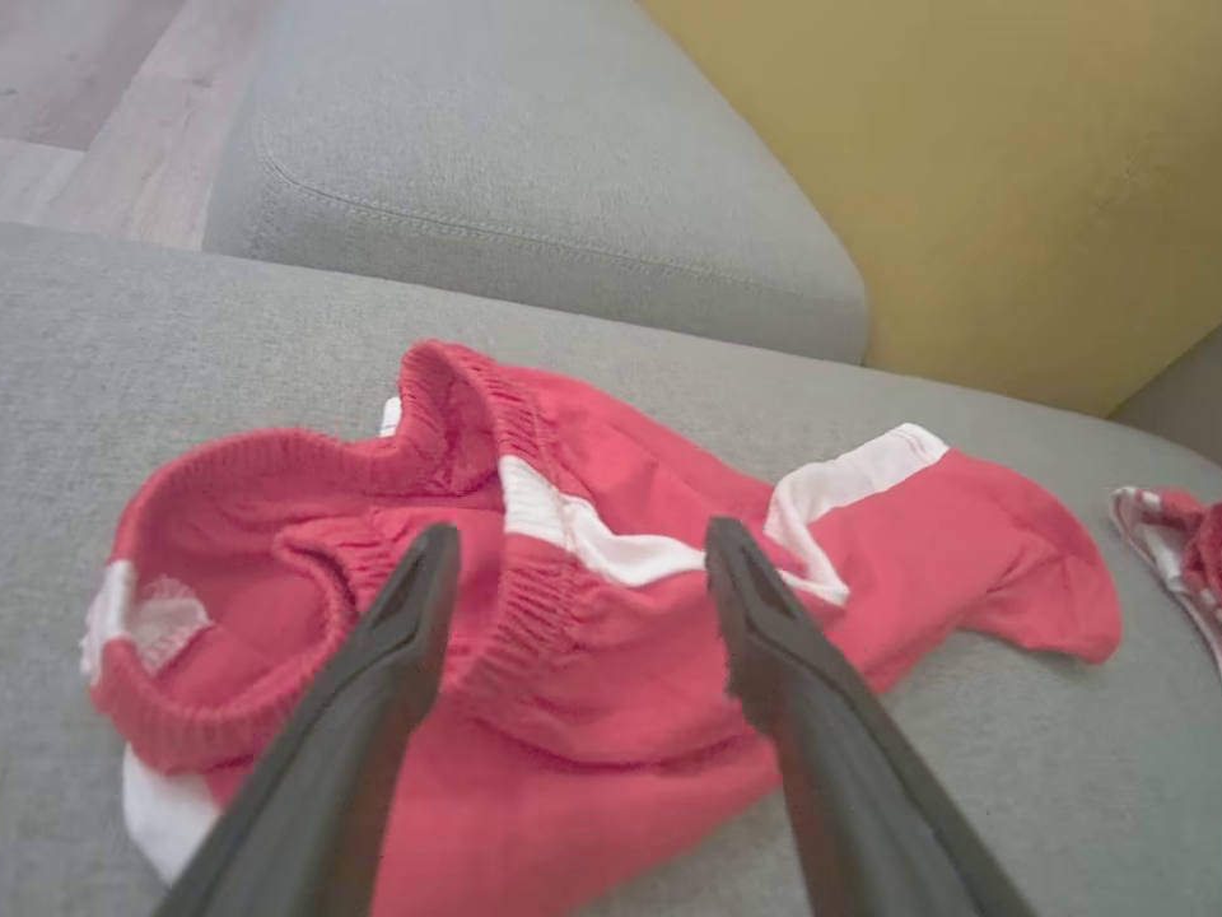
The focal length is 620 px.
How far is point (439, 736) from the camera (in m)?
0.131
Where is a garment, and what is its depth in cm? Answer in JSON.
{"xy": [910, 535], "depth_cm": 23.9}
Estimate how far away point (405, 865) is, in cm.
11.4
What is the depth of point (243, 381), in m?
0.215
